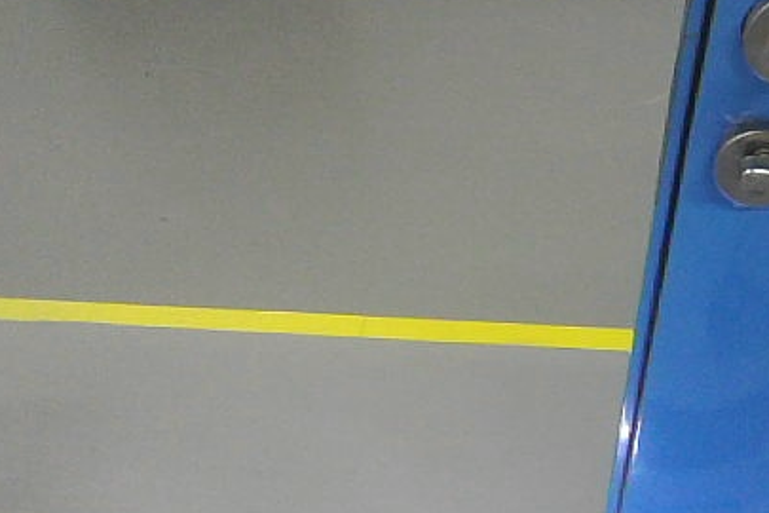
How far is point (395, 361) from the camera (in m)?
1.70
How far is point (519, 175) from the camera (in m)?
2.05
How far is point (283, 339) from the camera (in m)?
1.73
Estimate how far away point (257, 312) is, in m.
1.78
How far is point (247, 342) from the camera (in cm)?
173.3
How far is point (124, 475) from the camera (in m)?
1.57
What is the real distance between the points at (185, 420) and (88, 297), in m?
0.41
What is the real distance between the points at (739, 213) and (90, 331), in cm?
151.8
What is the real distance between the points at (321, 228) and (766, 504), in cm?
137.0
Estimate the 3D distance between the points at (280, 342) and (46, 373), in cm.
43.4
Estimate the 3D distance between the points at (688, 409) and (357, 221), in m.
1.37
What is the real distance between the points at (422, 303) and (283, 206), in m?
0.46
